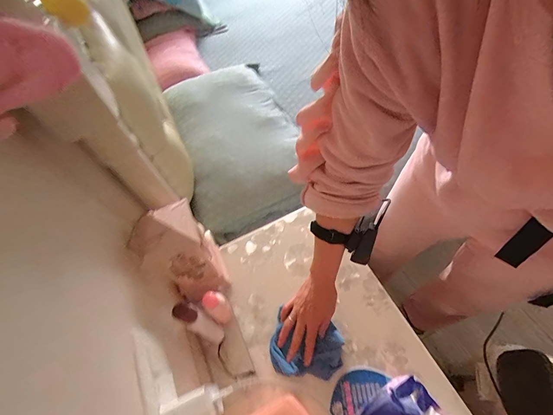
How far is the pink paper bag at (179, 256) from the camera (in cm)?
54.9
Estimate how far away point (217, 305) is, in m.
0.537
